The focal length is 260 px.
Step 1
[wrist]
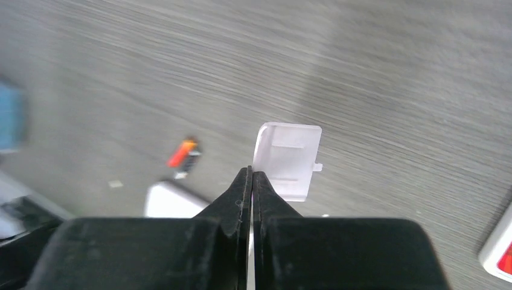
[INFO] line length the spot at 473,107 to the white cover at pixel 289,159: 161 millimetres
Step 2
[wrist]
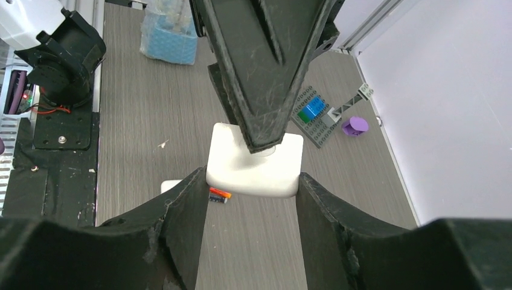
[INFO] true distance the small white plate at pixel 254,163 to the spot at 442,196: 699 millimetres
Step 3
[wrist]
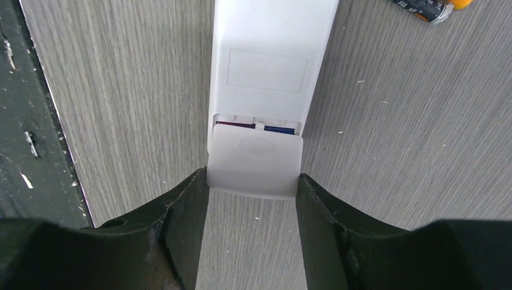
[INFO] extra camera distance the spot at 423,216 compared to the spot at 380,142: 46 millimetres
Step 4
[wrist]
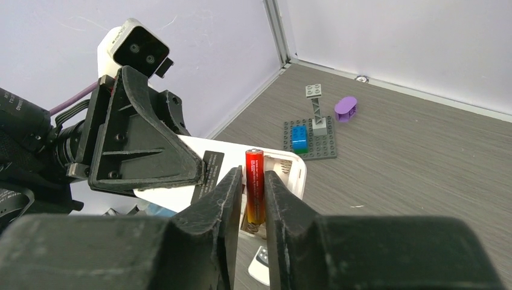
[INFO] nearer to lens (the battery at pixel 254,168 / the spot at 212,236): The spot at 212,236
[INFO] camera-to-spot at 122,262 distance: 31 millimetres
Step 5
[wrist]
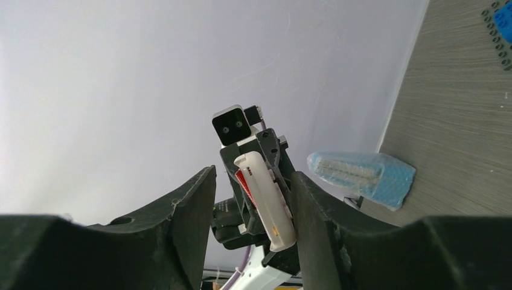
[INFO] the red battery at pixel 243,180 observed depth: 142 millimetres
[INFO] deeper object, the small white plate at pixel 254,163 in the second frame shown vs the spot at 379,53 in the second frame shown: The spot at 379,53 in the second frame shown
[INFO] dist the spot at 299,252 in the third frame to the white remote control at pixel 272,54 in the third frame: 186 millimetres
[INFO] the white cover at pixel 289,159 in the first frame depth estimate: 143 millimetres
